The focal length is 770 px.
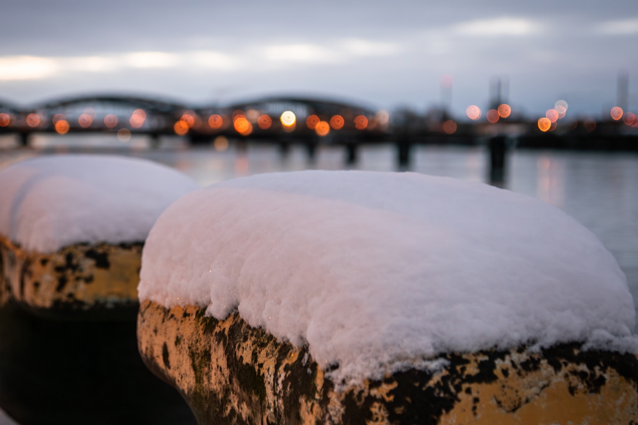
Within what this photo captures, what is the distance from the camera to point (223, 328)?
230 centimetres

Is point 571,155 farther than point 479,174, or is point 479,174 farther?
point 571,155

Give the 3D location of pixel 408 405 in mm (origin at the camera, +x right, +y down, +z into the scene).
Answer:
(194, 422, 1671)

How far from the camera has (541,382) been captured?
1.75m

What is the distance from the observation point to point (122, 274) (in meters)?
3.77

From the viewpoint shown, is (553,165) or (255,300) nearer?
(255,300)

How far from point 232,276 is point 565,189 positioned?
3483 cm

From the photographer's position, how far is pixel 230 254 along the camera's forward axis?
7.64 feet

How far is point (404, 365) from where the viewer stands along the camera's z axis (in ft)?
5.60

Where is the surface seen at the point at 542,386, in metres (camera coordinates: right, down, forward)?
(0.50, 0.39, 1.74)

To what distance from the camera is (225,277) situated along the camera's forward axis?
2317mm

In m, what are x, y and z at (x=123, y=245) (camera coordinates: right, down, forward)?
(-0.98, 0.17, 3.78)

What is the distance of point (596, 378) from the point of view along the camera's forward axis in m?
1.80

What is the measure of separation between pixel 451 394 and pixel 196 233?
1.17 m

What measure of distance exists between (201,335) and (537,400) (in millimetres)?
1102

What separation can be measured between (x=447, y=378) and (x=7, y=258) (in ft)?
10.4

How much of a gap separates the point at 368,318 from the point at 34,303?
257cm

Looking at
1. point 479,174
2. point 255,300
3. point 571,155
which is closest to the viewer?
point 255,300

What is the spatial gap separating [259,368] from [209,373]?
371 mm

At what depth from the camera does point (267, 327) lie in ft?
6.78

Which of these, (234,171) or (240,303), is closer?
(240,303)

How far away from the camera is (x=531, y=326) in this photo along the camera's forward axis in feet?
5.87

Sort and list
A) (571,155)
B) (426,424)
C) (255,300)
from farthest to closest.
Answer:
1. (571,155)
2. (255,300)
3. (426,424)
